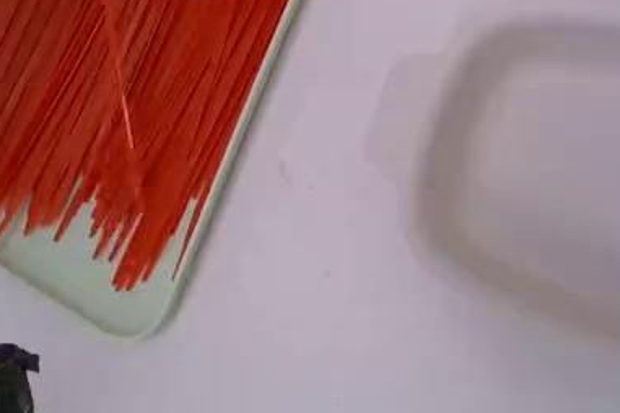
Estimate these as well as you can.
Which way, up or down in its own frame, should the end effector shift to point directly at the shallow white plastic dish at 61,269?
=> Down.
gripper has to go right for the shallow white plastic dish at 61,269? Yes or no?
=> No.
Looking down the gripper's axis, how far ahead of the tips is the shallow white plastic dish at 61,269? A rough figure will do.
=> 26cm.
